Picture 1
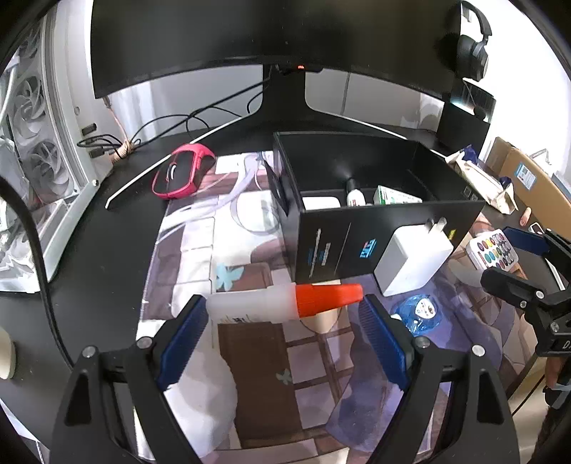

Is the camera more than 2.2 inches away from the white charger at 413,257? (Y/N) Y
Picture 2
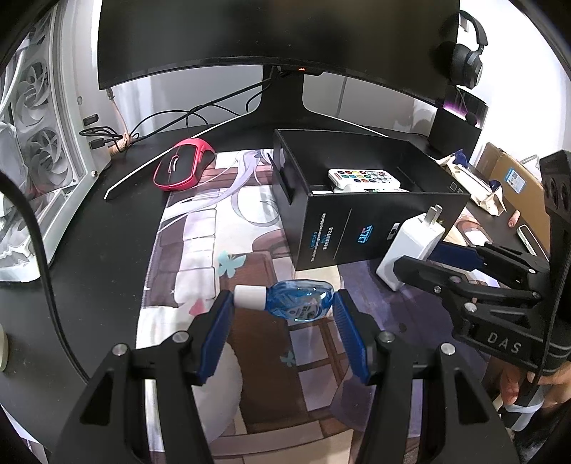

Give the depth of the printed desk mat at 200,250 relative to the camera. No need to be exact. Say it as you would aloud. seven inches
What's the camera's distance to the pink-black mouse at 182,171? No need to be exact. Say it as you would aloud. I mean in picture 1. nine inches
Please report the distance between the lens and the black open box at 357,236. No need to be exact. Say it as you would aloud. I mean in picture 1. five inches
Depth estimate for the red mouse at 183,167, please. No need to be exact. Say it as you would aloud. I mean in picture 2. nine inches
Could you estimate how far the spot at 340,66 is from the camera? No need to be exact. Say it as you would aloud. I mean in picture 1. nine inches
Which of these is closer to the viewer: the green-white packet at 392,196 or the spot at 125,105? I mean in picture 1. the green-white packet at 392,196
